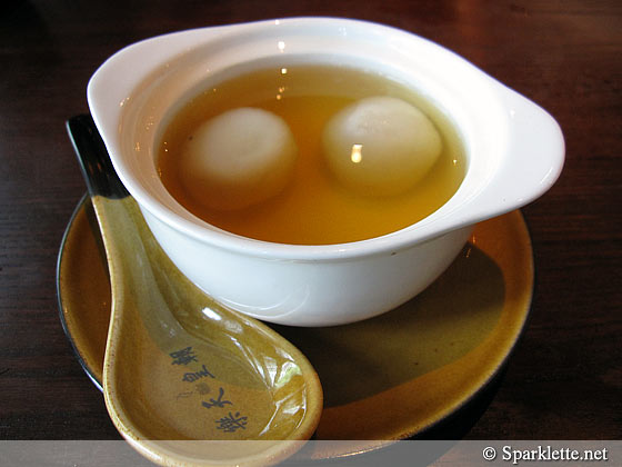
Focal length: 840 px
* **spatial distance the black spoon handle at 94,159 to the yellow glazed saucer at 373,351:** 0.12 m
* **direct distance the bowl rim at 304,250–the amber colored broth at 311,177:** 0.08 m
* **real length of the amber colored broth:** 0.10 m
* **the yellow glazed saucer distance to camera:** 0.25 m
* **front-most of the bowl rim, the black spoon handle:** the bowl rim
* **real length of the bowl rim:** 0.12 m
